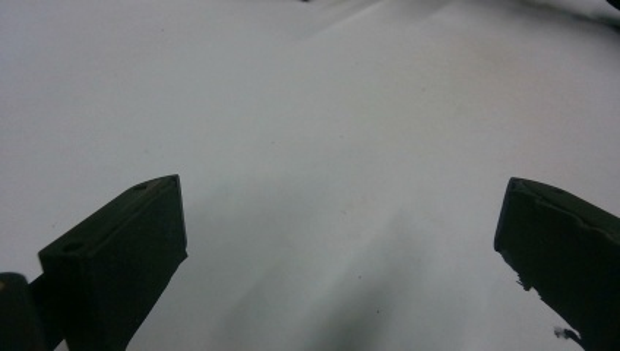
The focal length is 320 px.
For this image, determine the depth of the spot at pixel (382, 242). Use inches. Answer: 5.8
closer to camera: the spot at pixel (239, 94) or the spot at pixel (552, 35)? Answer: spot at pixel (239, 94)
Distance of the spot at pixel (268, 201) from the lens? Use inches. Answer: 6.0
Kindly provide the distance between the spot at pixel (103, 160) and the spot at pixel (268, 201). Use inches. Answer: 3.3
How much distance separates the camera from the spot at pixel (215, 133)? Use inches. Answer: 6.8
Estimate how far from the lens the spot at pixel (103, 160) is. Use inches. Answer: 6.1
